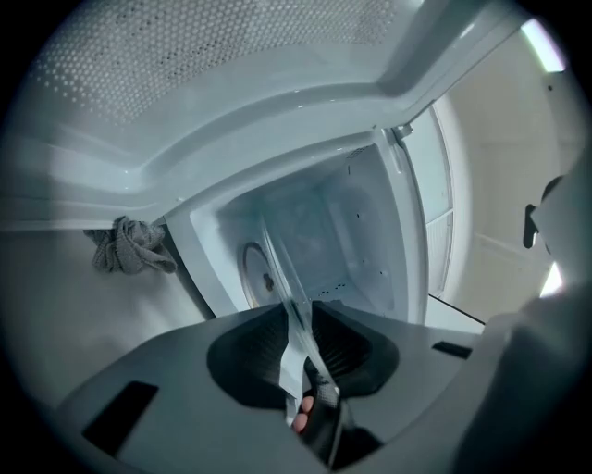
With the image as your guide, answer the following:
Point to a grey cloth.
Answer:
(125, 246)

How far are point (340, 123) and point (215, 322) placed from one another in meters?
0.14

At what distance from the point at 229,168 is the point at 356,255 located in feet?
1.02

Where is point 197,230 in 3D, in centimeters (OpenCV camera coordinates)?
(-8.9, -0.6, 10.9)

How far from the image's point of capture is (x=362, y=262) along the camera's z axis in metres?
0.30

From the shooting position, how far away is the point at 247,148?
69mm

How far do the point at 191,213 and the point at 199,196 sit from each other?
0.02m

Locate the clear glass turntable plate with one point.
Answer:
(279, 268)

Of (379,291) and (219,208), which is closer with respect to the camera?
(219,208)

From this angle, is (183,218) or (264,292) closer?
(183,218)

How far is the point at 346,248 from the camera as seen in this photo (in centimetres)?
34.5

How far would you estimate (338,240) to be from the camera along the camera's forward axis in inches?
14.13

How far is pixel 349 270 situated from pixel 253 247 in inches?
10.38

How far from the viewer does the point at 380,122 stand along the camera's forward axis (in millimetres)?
77

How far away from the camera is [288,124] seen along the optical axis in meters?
0.06

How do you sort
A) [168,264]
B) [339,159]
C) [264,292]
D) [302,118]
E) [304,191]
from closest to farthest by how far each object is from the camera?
[302,118] → [168,264] → [339,159] → [264,292] → [304,191]

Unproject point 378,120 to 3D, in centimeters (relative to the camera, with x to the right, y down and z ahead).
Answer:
(5.9, -8.4, 7.4)

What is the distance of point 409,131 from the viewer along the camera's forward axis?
0.09 meters

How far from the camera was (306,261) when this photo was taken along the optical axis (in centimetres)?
37.4
